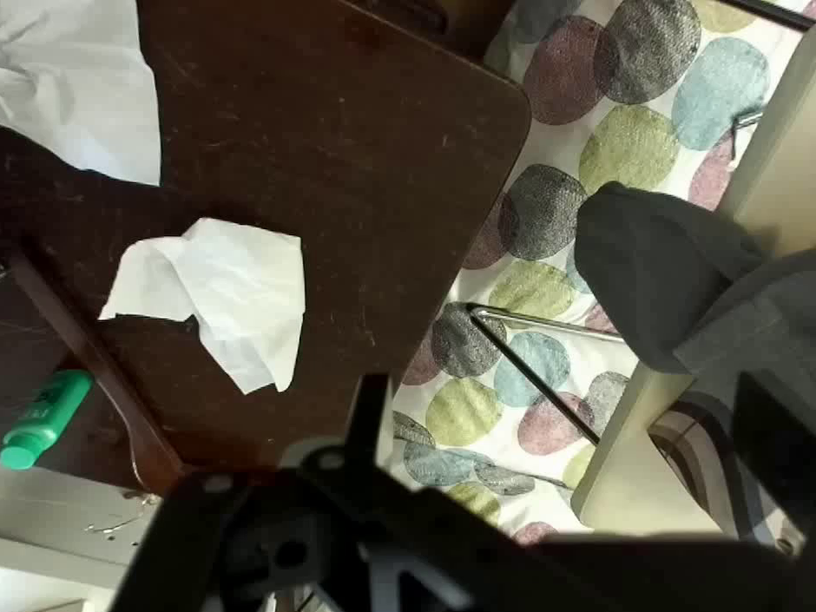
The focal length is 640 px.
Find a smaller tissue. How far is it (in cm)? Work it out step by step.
Pixel: (252, 294)
Edges: (114, 279), (302, 323)
Apparent size = sqrt((302 - 114)**2 + (323 - 279)**2) = 193 px
Physical size ~ 14.1 cm
Depth = focal length * physical size / apparent size = 640 * 14.1 / 193 = 46.8 cm
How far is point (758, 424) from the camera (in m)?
0.148
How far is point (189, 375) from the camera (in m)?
0.558
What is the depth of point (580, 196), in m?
0.901
